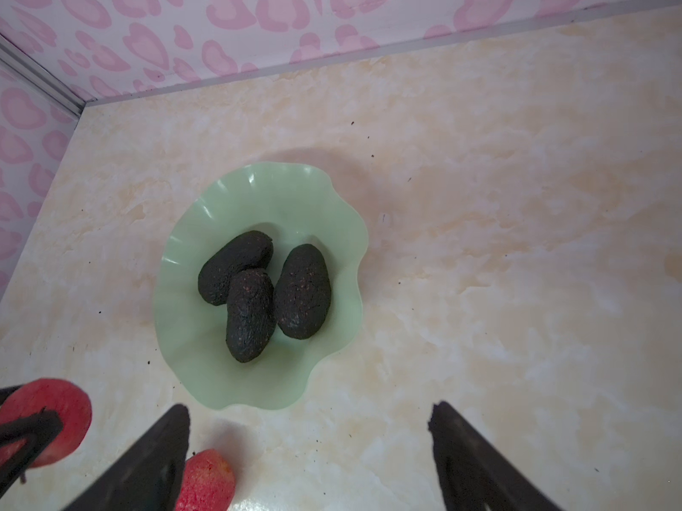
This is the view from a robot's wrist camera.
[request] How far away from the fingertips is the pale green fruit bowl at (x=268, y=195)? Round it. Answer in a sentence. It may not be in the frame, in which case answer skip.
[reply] From the fingertips, the distance to the pale green fruit bowl at (x=268, y=195) comes to 0.25 m.
